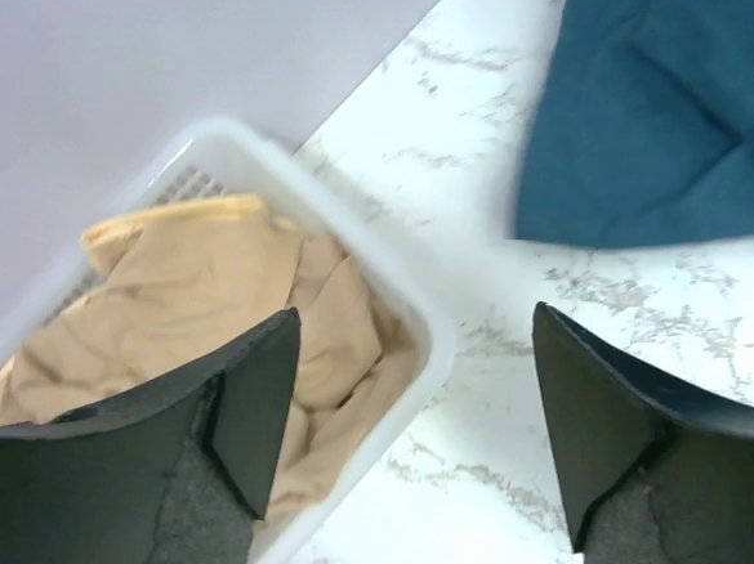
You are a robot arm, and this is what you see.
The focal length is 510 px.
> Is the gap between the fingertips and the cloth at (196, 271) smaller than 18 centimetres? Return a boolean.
false
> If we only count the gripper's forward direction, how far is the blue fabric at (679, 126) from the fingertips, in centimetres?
23.5 centimetres
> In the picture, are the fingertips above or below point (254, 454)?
above
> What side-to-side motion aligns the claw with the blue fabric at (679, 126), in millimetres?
198 millimetres to the right
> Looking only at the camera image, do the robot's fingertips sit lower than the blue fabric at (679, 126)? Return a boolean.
true
